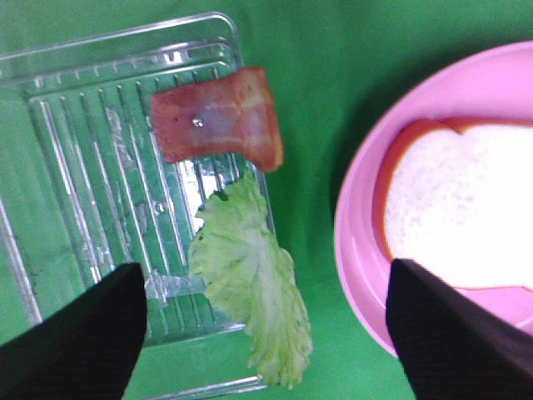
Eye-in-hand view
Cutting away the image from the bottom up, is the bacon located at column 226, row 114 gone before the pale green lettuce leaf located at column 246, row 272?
no
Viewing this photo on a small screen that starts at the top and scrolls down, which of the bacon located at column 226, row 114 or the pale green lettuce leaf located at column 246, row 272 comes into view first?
the bacon
